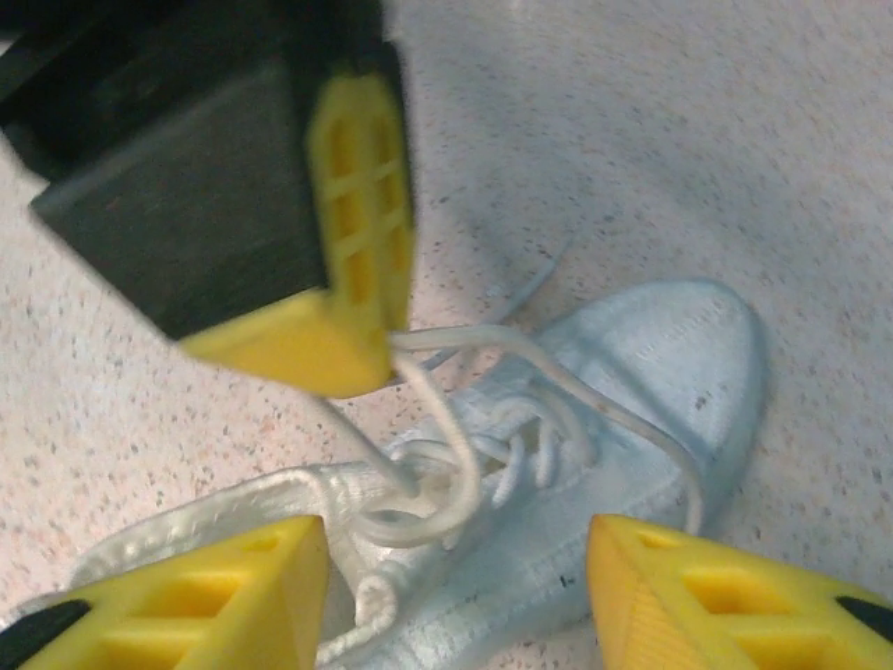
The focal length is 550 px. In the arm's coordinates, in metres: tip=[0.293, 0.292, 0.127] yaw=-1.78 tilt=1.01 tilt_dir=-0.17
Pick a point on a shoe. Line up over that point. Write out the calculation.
Shoe: at (507, 454)
Where the gripper would land: (472, 600)
Gap right in the picture: about 0.012 m
Gap up in the picture: about 0.038 m
Picture right, in the arm's axes = (cos(yaw), sin(yaw)) = (cos(-1.78), sin(-1.78)) = (-0.208, -0.978)
Picture up, in the arm's axes = (-sin(yaw), cos(yaw)) = (0.978, -0.208)
Move = gap right * picture right + gap up * picture up = 0.012 * (-0.208, -0.978) + 0.038 * (0.978, -0.208) = (0.035, -0.020) m
Goal = tip + move = (0.293, 0.292) + (0.035, -0.020) = (0.328, 0.272) m
Distance to move = sqrt(0.035^2 + (-0.020)^2) = 0.040 m
Lined up already (within 0.02 m)? 0.040 >= 0.02, so no
